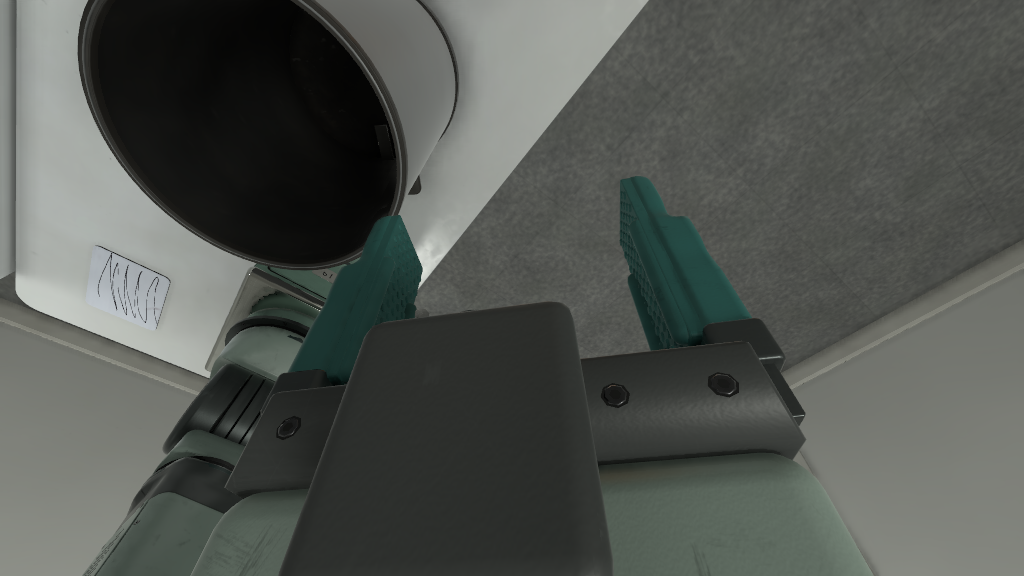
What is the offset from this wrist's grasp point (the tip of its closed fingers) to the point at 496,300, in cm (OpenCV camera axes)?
(-7.2, 8.2, 166.4)

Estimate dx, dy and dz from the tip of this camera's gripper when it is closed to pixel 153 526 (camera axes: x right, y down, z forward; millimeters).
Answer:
(-280, 210, 151)

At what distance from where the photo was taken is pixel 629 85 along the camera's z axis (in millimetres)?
1275

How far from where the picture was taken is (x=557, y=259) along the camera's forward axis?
167.9 cm

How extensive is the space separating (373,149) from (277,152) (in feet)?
0.522

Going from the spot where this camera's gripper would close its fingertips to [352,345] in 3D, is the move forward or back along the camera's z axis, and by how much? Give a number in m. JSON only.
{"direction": "back", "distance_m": 0.053}

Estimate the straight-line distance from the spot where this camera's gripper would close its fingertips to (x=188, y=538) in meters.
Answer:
0.383

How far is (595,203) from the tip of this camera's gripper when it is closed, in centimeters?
143.6

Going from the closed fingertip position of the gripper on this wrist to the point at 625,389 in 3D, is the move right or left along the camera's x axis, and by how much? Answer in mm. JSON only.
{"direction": "right", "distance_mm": 19}

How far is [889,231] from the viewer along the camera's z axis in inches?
61.72

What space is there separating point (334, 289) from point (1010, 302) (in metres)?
2.430

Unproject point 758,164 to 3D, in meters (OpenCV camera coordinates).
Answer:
(0.889, -0.445, 1.419)

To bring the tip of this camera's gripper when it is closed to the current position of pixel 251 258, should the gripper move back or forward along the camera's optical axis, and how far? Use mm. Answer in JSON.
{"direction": "forward", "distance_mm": 234}

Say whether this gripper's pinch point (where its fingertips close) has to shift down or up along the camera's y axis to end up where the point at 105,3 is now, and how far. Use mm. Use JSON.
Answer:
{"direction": "up", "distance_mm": 170}

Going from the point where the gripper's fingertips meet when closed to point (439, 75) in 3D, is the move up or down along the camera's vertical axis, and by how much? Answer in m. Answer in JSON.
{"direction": "up", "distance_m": 0.234}

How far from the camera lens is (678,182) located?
4.808 feet

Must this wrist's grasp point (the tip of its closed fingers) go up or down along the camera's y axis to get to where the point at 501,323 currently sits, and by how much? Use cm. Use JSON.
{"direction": "down", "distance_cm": 2.9}

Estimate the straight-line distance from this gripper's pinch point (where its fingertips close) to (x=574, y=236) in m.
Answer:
1.489

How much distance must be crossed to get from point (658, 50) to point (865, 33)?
60.7cm

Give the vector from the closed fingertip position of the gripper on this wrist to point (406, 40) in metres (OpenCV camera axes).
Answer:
(-0.106, -0.223, 0.237)
